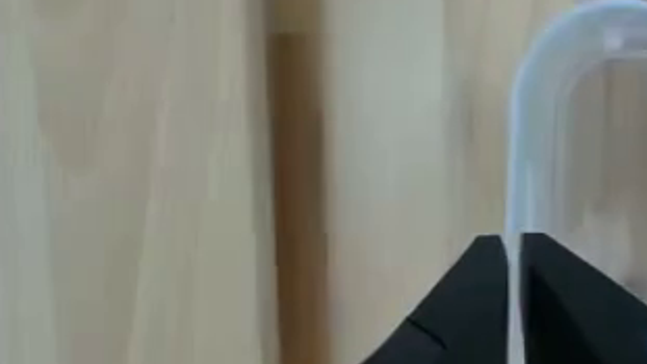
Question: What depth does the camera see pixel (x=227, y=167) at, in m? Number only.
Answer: 0.209

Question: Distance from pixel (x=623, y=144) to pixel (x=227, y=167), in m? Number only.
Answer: 0.127

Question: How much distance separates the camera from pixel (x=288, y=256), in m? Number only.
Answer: 0.259

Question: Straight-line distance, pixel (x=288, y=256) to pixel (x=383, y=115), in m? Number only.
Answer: 0.065

